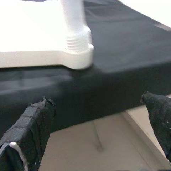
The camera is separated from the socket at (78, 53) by 23.2cm.
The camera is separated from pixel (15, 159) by 6.3cm.
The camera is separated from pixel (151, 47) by 31.6cm.
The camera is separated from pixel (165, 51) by 30.3cm.
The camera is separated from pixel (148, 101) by 9.6cm.
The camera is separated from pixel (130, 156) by 81.7cm.
